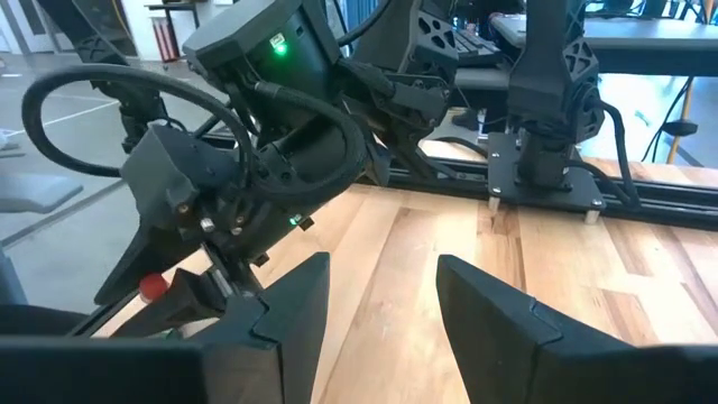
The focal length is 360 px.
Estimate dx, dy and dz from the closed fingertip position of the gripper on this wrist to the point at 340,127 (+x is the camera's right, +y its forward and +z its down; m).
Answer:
(-0.020, 0.101, -0.063)

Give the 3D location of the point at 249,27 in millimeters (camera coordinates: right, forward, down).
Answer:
(-55, 186, -90)

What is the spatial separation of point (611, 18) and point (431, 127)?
0.998 meters

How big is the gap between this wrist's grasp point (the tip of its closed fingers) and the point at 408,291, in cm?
22.5

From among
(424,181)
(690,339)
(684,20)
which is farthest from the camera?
(684,20)

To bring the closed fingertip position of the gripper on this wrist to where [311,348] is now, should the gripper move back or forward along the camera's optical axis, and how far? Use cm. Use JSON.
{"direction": "back", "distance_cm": 2.5}

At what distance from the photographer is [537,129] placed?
40.5 cm

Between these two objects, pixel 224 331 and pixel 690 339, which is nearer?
pixel 224 331

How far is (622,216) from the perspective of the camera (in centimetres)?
41.2

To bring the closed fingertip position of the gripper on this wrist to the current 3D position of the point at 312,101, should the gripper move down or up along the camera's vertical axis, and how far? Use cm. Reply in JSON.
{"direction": "up", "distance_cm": 7.5}

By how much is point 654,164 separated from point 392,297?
0.478 m

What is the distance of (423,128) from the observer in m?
0.261

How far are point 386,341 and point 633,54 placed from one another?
2.511 feet

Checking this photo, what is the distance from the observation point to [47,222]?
1576mm

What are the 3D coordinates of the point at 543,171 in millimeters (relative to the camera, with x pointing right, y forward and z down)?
(220, 426, -38)

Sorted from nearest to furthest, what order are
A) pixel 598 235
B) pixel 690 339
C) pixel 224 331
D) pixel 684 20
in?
pixel 224 331 < pixel 690 339 < pixel 598 235 < pixel 684 20

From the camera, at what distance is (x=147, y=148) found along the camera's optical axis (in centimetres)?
19.2

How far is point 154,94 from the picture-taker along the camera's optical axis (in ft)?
1.845

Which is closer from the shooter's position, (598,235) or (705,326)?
(705,326)

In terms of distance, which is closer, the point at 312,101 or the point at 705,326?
the point at 312,101

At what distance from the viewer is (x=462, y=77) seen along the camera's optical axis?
771 mm

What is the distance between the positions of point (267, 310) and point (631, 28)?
1.023m

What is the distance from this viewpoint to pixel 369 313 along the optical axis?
11.90 inches

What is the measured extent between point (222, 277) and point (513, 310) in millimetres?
177

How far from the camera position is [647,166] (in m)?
0.524

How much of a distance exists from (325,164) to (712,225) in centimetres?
43.9

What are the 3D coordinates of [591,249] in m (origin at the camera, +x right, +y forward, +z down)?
(0.239, 0.368, 0.047)
